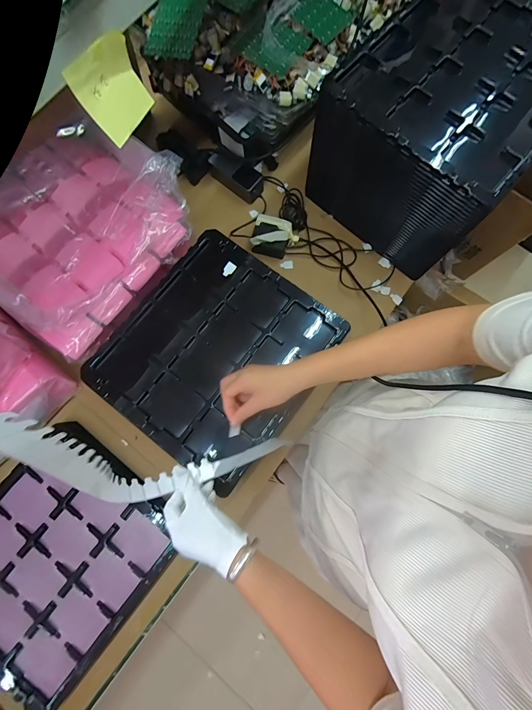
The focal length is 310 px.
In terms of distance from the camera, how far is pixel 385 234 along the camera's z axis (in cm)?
65.1

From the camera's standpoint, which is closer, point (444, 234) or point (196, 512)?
point (196, 512)

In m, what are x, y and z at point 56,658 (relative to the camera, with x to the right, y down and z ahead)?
(-0.351, 0.506, 0.520)

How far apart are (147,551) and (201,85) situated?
90.6 cm

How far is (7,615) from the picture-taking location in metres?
0.533

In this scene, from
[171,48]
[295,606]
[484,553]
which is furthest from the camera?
[171,48]

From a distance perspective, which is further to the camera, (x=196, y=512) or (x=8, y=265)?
(x=8, y=265)

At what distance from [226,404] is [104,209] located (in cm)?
42.9

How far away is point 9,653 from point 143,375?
512 millimetres

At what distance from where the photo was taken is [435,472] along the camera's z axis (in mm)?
233

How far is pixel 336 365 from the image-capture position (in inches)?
16.54

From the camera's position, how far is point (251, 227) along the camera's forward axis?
0.686m

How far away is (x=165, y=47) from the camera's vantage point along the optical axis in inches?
23.34

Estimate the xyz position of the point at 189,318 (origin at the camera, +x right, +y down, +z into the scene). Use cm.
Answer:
(-14.2, -6.7, 57.3)

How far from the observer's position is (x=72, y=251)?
0.539 metres

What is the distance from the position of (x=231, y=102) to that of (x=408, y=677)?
853 mm

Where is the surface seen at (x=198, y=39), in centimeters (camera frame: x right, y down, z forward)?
(-12.9, -60.7, 60.0)

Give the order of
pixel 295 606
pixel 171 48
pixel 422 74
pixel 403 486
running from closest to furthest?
pixel 403 486, pixel 295 606, pixel 422 74, pixel 171 48

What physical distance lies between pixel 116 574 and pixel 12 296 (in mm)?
502

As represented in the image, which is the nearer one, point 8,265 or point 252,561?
point 252,561

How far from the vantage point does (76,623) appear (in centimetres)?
53.4

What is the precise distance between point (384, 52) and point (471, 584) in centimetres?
70.4

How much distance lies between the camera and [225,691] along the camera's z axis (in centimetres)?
113.7
